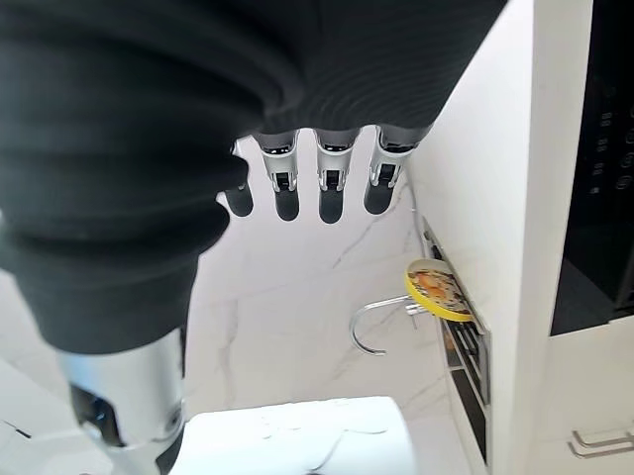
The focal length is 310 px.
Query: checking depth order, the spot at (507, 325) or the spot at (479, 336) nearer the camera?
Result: The spot at (507, 325)
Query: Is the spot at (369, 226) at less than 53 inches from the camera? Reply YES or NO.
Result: YES
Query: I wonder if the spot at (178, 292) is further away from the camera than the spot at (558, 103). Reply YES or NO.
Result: NO
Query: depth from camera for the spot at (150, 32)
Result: 1.7 inches
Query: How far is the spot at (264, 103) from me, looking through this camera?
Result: 2.6 inches
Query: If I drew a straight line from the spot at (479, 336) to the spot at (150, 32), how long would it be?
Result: 25.2 inches
